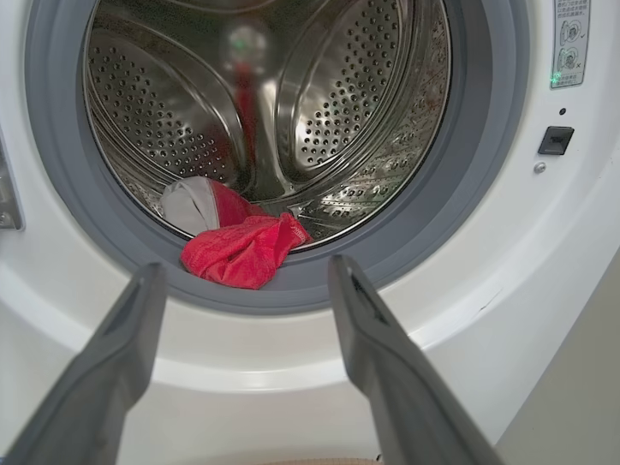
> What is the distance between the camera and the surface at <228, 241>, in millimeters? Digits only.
367
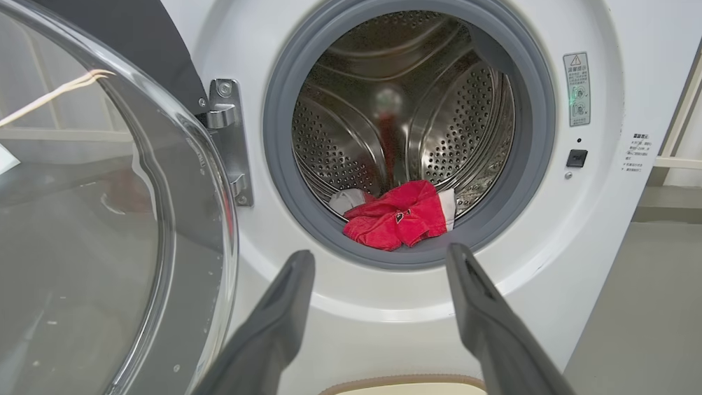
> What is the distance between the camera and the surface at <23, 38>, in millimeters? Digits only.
172
